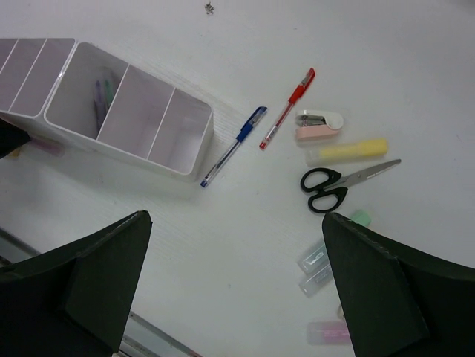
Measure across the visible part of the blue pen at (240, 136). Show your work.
Actual span ≈ 14.6 cm
Edges: (201, 185), (264, 107)
Span in the image = √((264 - 201)² + (185 - 107)²) = 100 px
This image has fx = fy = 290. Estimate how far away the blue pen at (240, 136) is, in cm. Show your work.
Depth = focal length × actual span / span in the image = 290 × 14.6 / 100 = 42.3 cm
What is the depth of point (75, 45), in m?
0.298
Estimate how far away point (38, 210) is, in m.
0.397
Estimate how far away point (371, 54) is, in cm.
45.8
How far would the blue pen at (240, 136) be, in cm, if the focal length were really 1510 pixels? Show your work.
Depth = focal length × actual span / span in the image = 1510 × 14.6 / 100 = 220.5 cm
